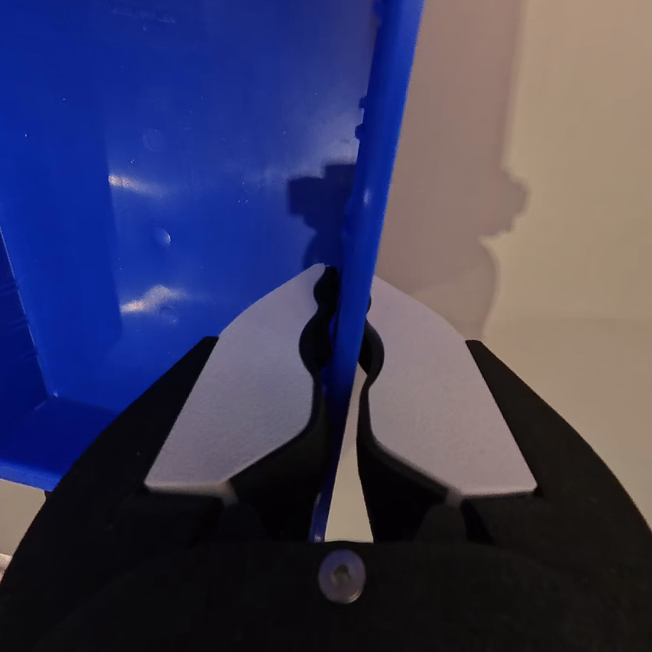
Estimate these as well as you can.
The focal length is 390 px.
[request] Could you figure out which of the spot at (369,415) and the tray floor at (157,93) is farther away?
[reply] The tray floor at (157,93) is further.
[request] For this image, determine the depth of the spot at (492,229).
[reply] Roughly 159 mm from the viewpoint.
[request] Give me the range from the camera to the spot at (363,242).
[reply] 86 mm or so.
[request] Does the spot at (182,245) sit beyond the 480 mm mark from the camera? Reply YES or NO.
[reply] NO
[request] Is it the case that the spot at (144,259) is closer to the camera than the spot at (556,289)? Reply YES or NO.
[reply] NO
